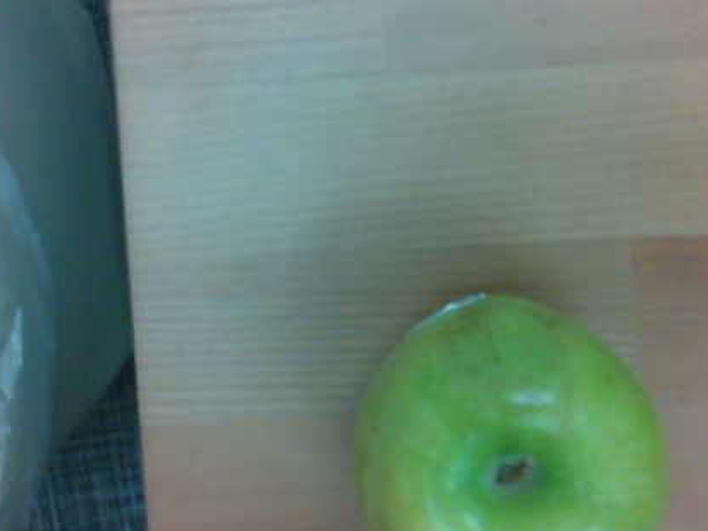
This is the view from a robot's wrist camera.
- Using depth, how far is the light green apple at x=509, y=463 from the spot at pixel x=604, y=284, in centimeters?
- 7.1 centimeters
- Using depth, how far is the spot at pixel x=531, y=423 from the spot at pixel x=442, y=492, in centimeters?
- 2.2 centimeters
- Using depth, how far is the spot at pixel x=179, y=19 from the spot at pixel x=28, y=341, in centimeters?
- 17.4 centimeters
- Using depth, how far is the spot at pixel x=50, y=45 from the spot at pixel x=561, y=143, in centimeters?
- 34.3 centimeters
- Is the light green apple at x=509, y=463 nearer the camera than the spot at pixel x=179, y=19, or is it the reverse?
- the light green apple at x=509, y=463
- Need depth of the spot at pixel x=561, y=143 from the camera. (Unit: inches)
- 10.2 inches
